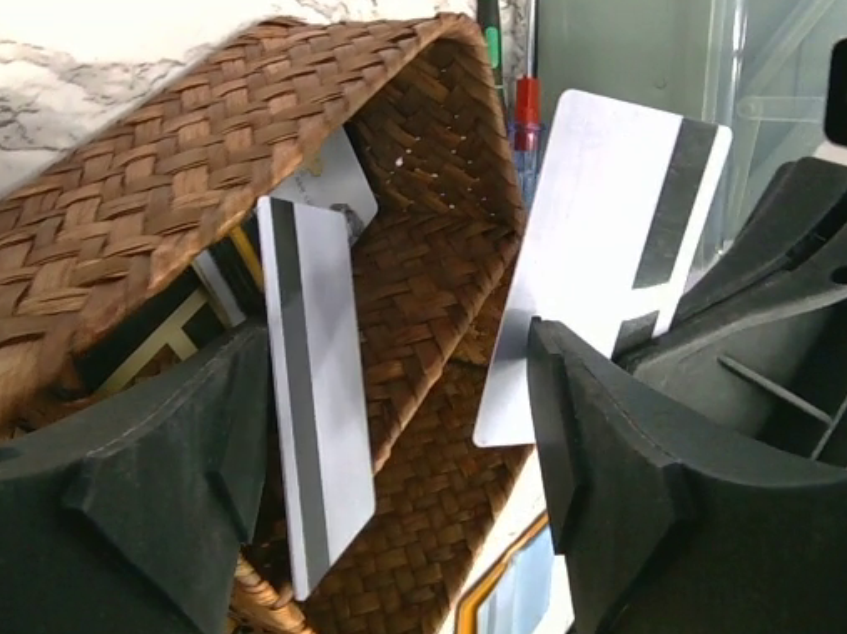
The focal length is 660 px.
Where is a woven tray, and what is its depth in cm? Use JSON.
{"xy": [29, 284], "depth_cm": 12.8}
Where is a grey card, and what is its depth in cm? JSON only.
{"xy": [324, 452], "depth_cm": 15.4}
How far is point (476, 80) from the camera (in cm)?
21.3
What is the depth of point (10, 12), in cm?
16.4
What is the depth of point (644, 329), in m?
0.17
